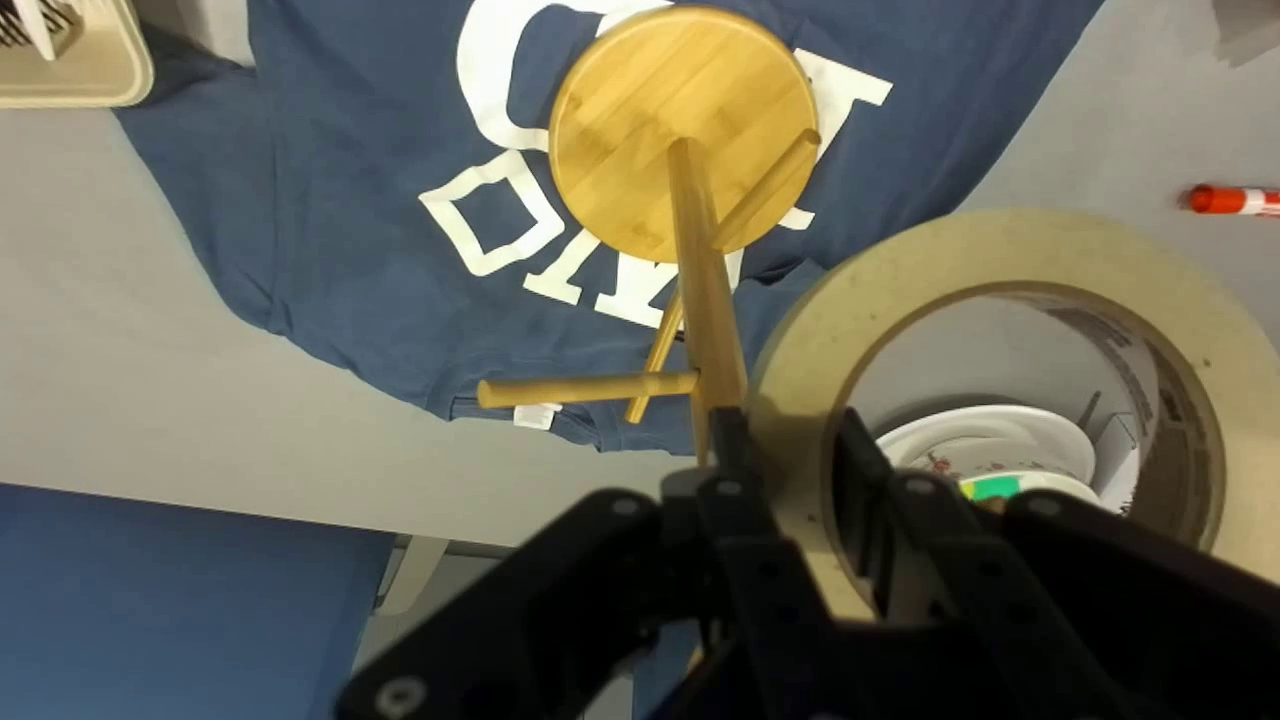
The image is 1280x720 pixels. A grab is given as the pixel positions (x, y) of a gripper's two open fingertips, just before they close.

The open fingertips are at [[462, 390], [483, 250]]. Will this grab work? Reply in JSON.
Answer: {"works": false, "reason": "off_balance"}

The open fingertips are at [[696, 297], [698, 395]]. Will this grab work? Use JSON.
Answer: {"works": true}

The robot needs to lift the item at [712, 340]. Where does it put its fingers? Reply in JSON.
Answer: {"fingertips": [[596, 413], [653, 325]]}

